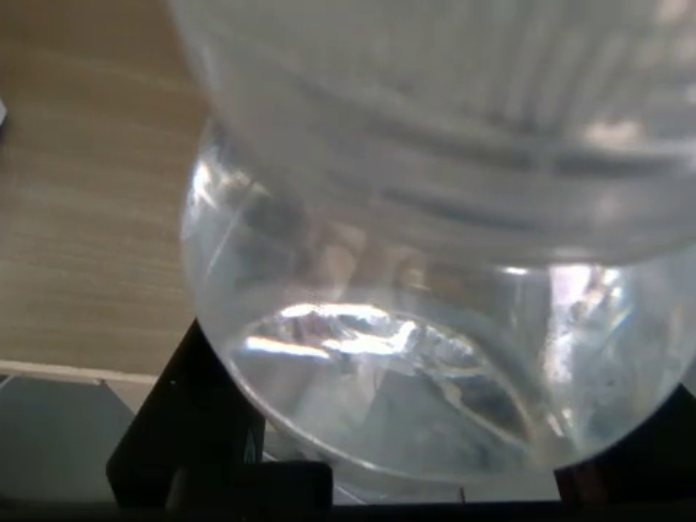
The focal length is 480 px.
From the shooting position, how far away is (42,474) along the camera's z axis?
83.7cm

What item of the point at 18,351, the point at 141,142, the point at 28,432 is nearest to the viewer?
the point at 18,351

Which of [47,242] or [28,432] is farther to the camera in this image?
[28,432]

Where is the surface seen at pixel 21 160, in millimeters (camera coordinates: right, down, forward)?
(-264, -82, 377)

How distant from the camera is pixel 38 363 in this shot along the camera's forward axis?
0.332 meters

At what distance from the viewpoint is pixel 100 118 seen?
415 millimetres

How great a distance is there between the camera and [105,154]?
40.4 cm

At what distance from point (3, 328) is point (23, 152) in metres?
0.145

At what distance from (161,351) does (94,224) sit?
118 mm

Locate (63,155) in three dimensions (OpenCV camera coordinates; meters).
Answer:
(-0.238, -0.088, 0.391)

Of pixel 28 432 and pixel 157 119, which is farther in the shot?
pixel 28 432

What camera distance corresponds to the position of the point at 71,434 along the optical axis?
877 millimetres

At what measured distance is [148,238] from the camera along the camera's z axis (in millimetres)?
389

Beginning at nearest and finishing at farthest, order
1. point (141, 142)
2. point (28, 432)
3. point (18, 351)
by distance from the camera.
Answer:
point (18, 351)
point (141, 142)
point (28, 432)

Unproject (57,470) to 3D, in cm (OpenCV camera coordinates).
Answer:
(-52.7, 38.0, 84.7)

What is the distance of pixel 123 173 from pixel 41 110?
0.087m

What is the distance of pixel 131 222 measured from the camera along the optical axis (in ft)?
1.278

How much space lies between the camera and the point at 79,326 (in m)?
0.349

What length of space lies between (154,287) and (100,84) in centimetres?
20.2

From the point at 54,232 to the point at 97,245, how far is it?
1.30 inches

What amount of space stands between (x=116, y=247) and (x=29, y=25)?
234 mm

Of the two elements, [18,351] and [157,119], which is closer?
[18,351]

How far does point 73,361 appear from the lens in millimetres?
340
